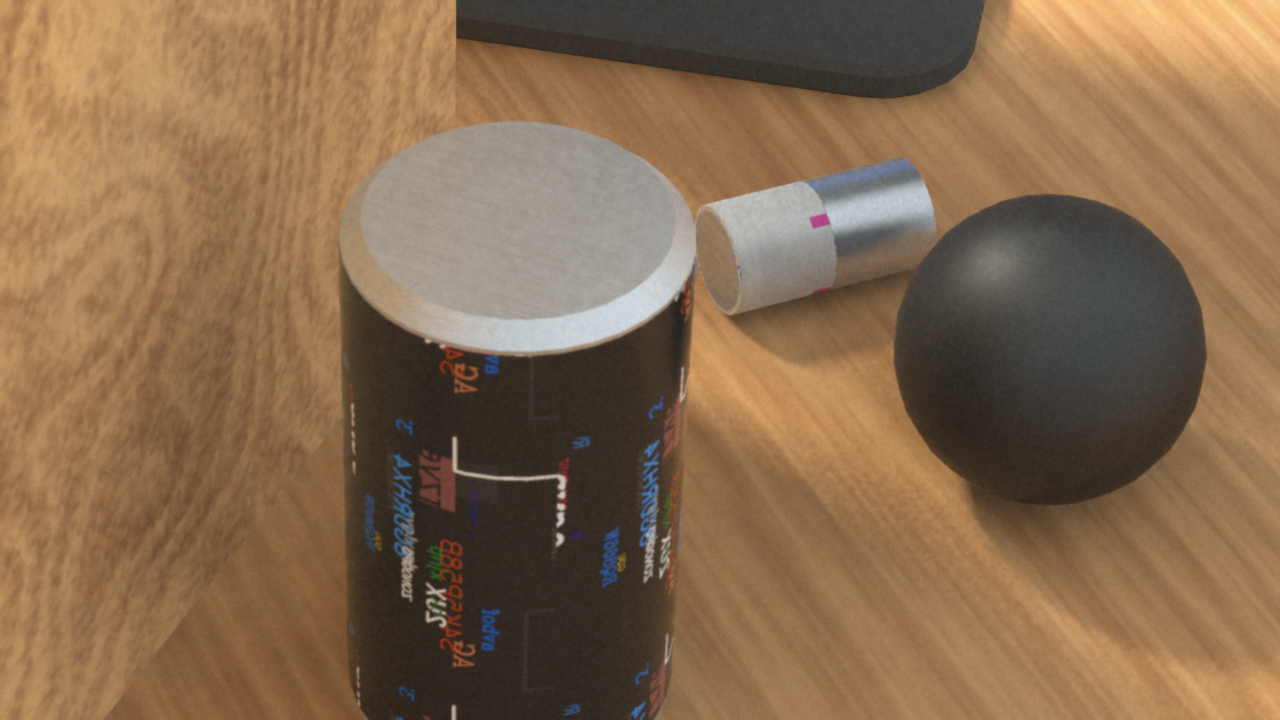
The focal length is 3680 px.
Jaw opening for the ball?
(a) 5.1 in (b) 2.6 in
b
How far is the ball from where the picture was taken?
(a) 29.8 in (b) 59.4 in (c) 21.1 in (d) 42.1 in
a
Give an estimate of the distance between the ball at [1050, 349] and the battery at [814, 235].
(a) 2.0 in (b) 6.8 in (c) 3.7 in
c
